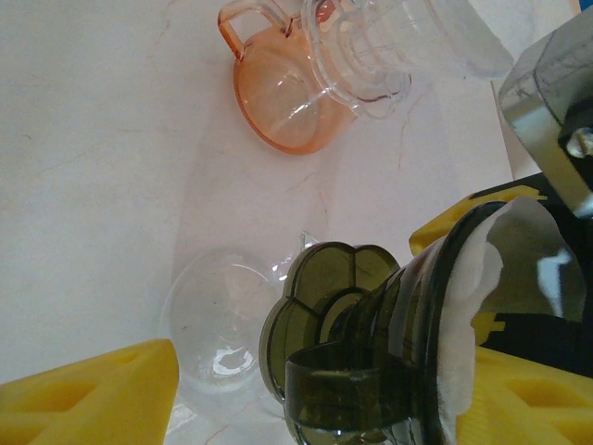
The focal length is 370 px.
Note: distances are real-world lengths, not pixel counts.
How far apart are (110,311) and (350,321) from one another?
14.7 cm

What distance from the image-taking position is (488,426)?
0.066m

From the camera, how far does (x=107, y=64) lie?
22.6 cm

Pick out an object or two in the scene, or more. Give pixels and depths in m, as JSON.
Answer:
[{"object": "pale table", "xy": [93, 139], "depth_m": 0.215}, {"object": "coffee filter", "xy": [484, 269], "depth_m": 0.082}, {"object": "dripper", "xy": [371, 315], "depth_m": 0.120}, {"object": "orange cup", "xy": [283, 102], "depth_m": 0.295}]

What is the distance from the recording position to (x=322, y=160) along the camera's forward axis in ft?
1.094

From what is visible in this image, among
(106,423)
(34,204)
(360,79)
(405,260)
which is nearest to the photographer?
(106,423)

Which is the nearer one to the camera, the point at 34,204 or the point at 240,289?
the point at 34,204

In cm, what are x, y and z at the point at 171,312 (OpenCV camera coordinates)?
(-7.9, 5.8, 23.0)

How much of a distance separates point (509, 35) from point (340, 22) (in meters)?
0.091

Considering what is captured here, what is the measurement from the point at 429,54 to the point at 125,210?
0.192 metres

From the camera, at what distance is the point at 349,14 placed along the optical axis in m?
0.205

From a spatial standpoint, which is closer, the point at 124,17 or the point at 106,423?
the point at 106,423

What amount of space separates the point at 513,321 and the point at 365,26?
0.168 metres

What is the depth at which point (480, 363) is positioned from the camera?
76mm

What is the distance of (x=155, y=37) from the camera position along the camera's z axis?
0.249 m

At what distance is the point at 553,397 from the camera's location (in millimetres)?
69

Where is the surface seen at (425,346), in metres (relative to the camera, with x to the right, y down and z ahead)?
(0.029, 0.028, 0.081)

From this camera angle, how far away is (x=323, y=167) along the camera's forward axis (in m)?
0.332
